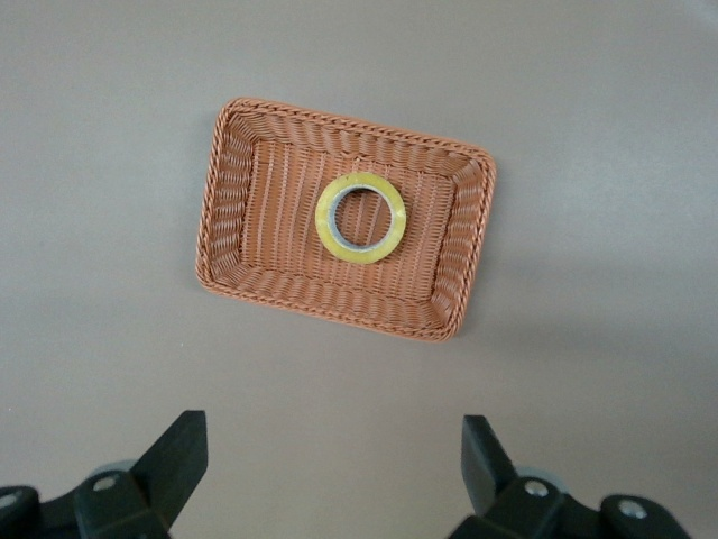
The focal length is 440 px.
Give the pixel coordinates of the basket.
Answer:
(223, 224)

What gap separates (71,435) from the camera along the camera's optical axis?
2.142 feet

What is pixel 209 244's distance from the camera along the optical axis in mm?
556

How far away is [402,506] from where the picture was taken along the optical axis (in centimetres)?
63.7

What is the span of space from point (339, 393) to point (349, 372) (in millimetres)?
35

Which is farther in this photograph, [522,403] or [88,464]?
[88,464]

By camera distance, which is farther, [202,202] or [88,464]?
[88,464]

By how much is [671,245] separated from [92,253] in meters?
0.796

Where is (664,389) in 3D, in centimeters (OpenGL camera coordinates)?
(41.7, -15.8, -59.5)

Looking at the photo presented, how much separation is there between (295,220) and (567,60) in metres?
0.408

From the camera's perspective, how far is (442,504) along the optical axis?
2.077 ft

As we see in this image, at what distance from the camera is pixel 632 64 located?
54.6cm

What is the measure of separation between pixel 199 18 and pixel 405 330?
48.9cm

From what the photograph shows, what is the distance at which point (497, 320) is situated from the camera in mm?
597

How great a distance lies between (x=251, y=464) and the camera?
643 mm

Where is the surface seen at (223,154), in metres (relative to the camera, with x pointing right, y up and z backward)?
(-0.174, 0.150, -0.543)

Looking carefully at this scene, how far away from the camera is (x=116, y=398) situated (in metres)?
0.642

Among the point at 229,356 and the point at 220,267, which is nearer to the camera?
the point at 220,267
